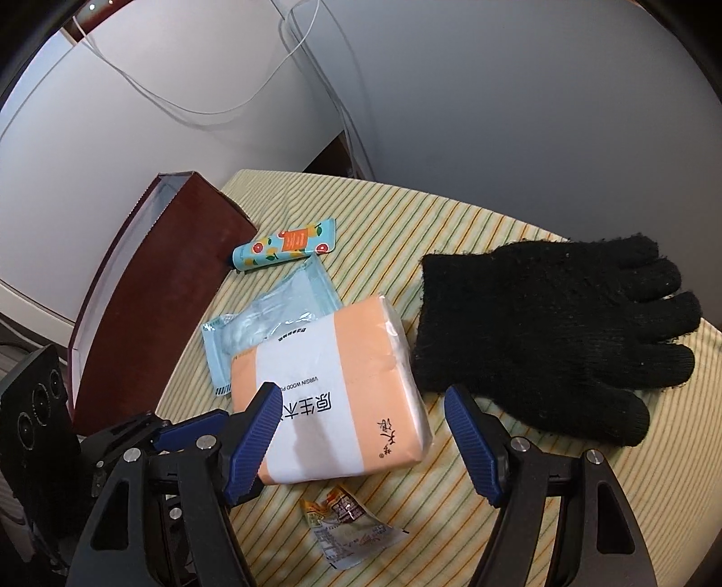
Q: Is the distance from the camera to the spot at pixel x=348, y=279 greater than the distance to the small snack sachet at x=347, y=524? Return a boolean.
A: True
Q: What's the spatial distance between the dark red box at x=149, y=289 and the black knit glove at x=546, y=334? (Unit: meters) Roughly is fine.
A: About 0.30 meters, straight-line.
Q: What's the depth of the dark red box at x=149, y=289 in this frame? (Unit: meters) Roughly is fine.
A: Its depth is about 0.20 meters.
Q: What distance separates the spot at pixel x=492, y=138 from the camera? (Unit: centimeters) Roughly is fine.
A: Roughly 36 centimeters from the viewpoint.
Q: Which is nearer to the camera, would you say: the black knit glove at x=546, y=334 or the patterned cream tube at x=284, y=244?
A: That would be the black knit glove.
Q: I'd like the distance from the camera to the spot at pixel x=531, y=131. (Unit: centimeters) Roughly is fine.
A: The camera is 30 centimeters from the spot at pixel x=531, y=131.
